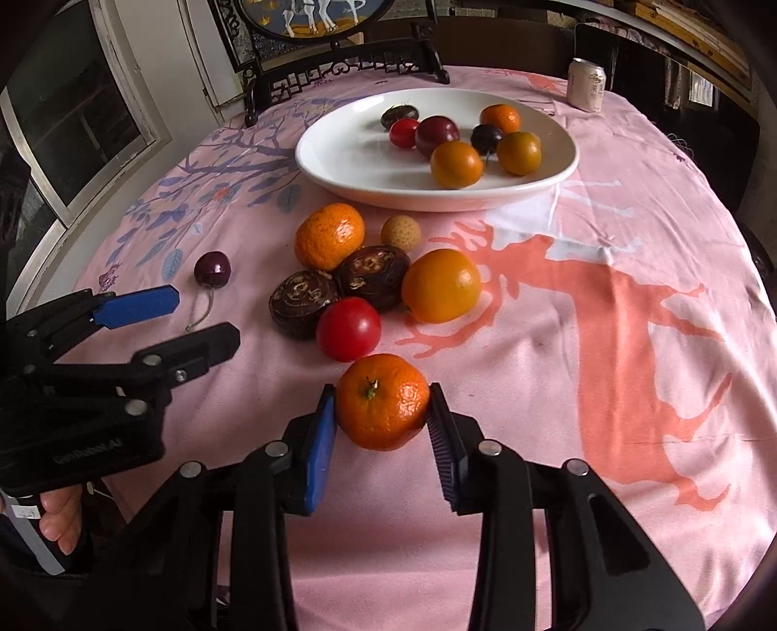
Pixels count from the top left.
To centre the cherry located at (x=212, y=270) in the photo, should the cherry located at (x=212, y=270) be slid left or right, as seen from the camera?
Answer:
right
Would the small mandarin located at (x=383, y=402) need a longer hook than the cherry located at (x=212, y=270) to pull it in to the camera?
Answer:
no
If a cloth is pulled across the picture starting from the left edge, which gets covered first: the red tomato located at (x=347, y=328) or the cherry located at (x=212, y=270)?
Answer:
the cherry
